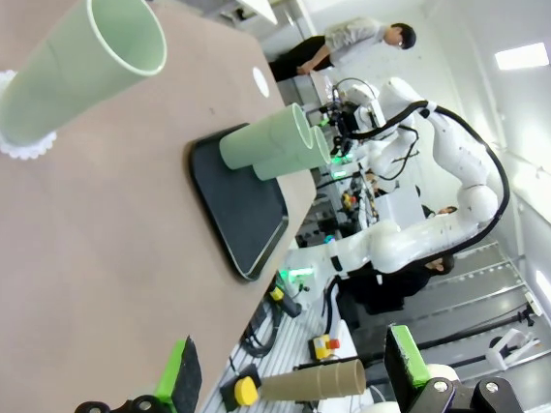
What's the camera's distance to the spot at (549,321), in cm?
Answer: 276.5 cm
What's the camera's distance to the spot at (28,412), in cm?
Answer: 20.0 cm
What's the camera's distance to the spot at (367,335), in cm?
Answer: 394.5 cm
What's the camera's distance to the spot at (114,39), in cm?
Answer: 26.2 cm
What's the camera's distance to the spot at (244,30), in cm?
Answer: 393.1 cm
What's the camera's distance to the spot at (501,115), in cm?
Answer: 336.2 cm
